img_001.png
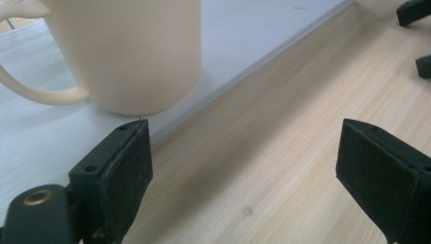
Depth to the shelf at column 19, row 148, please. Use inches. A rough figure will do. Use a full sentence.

The picture puts the shelf at column 19, row 148 at a depth of 6 in.

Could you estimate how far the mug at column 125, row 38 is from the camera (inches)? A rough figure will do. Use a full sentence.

In this image, the depth of the mug at column 125, row 38 is roughly 5 in.

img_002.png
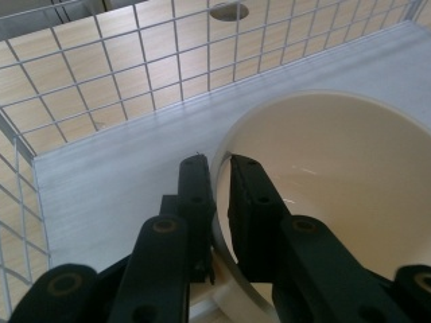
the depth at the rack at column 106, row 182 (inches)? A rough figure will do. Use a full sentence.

In this image, the depth of the rack at column 106, row 182 is roughly 8 in.

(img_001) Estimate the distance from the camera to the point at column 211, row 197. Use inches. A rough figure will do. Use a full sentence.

Measured from the camera, the point at column 211, row 197 is 6 in away.

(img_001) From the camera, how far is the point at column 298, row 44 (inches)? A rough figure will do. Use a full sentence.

Seen from the camera, the point at column 298, row 44 lies at a depth of 10 in.

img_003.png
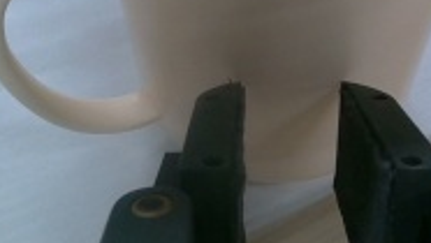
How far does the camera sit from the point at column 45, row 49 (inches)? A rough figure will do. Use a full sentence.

The point at column 45, row 49 sits 7 in from the camera.

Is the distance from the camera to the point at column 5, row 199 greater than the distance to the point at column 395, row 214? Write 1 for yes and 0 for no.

1

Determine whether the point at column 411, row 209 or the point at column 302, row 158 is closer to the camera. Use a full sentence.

Of the point at column 302, row 158 and the point at column 411, row 209, the one nearer the lens is the point at column 411, row 209.

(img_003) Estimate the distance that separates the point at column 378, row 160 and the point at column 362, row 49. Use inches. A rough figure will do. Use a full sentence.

The actual distance between the point at column 378, row 160 and the point at column 362, row 49 is close to 1 in.

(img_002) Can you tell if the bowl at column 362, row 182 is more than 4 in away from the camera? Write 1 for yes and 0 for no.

1

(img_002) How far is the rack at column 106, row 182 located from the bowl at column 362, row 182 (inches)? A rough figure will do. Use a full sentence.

Between the rack at column 106, row 182 and the bowl at column 362, row 182, the distance is 6 in.

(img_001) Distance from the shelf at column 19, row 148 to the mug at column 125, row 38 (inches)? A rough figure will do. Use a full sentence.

Going straight from the mug at column 125, row 38 to the shelf at column 19, row 148 covers 4 in.

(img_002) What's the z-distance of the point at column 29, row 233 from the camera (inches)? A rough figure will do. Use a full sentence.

The point at column 29, row 233 lies at roughly 8 in from the camera.

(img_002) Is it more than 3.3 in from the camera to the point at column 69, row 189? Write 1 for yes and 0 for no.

1

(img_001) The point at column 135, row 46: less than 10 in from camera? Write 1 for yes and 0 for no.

1

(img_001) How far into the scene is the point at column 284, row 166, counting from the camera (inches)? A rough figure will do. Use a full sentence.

The point at column 284, row 166 sits 7 in from the camera.

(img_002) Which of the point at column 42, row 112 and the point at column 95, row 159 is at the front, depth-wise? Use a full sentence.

When the point at column 42, row 112 and the point at column 95, row 159 are compared by distance to the camera, the closer is the point at column 95, row 159.

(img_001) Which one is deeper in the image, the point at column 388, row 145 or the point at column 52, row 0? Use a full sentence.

Ranking the point at column 52, row 0 and the point at column 388, row 145 by depth, the farther comes out as the point at column 52, row 0.

